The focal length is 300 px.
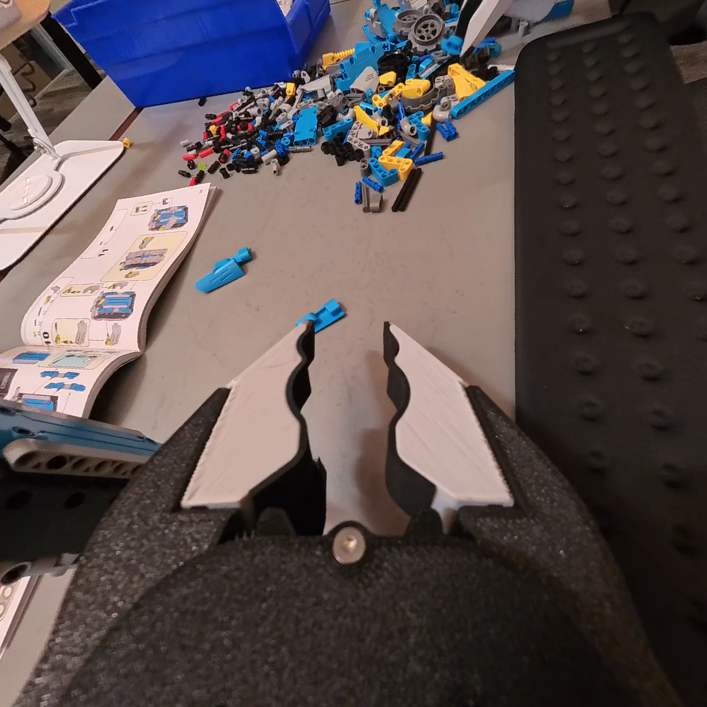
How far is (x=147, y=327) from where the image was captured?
0.790 ft

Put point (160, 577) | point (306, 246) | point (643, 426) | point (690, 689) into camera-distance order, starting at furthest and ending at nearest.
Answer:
point (306, 246)
point (643, 426)
point (690, 689)
point (160, 577)

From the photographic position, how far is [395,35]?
1.122 feet

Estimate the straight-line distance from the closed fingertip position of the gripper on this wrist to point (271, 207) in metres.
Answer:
0.18

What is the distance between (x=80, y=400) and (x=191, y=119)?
391 millimetres

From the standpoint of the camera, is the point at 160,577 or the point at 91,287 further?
the point at 91,287

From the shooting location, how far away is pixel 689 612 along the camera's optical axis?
98 millimetres

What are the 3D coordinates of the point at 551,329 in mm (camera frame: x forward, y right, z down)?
(152, 101, -12)

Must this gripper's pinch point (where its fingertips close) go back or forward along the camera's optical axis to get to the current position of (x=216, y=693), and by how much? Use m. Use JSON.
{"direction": "back", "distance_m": 0.115}

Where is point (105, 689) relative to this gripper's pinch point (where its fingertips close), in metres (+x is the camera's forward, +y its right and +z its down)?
(-0.115, -0.031, 0.057)

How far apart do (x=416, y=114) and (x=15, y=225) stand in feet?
1.57

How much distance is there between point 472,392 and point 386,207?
0.648ft

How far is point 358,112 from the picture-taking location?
0.29 m

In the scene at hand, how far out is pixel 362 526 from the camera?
5.49 inches

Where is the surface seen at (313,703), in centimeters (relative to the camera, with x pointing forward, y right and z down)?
(3.7, -0.5, 4.3)

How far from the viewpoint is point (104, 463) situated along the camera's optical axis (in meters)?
0.12

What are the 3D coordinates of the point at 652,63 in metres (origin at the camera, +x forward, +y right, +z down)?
(0.212, 0.214, -0.208)

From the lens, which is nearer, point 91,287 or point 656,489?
point 656,489

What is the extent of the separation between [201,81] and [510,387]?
0.52m

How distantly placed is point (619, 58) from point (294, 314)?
1.022 ft

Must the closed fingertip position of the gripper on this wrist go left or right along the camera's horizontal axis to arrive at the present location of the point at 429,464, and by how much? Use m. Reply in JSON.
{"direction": "right", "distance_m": 0.018}

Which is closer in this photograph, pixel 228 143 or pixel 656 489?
pixel 656 489

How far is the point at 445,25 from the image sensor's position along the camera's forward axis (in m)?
0.33

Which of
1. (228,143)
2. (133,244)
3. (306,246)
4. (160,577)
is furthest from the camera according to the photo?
(228,143)

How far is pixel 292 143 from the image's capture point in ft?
0.99

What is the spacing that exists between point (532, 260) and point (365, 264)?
0.352 feet

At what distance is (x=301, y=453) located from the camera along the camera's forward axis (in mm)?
72
